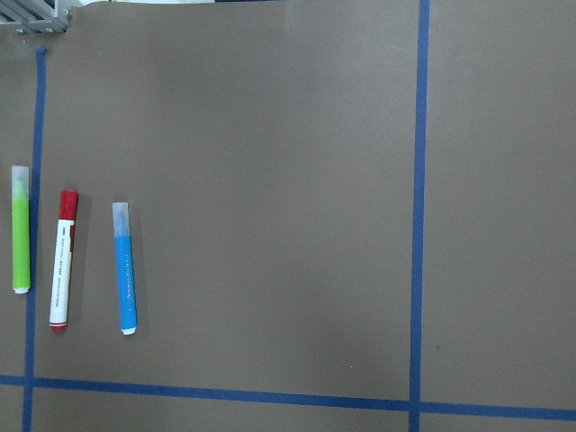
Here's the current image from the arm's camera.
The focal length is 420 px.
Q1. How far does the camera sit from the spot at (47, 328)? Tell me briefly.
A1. The depth of the spot at (47, 328) is 43.6 centimeters.

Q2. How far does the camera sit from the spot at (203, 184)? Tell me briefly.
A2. The depth of the spot at (203, 184) is 42.6 centimeters.

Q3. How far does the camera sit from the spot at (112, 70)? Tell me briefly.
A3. The depth of the spot at (112, 70) is 44.1 centimeters.

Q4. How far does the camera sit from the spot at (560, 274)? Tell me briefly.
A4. The depth of the spot at (560, 274) is 39.0 centimeters.

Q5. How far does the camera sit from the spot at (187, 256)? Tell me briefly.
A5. The depth of the spot at (187, 256) is 42.4 centimeters.

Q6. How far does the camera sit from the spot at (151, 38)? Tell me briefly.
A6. The depth of the spot at (151, 38) is 43.8 centimeters.

